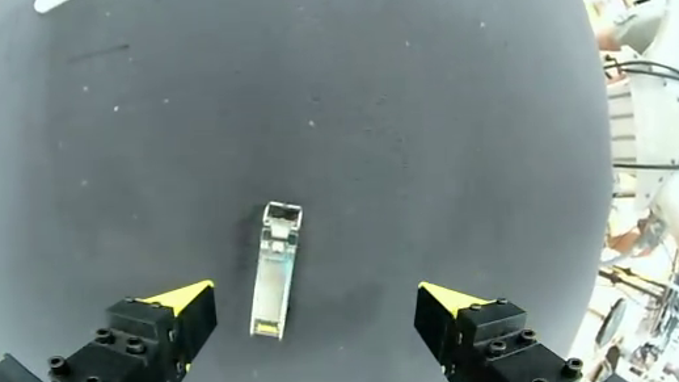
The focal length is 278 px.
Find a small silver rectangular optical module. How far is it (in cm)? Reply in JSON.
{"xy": [275, 283], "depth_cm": 10.5}
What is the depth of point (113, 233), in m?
0.10
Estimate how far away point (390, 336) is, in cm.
11.4
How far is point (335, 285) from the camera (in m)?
0.11
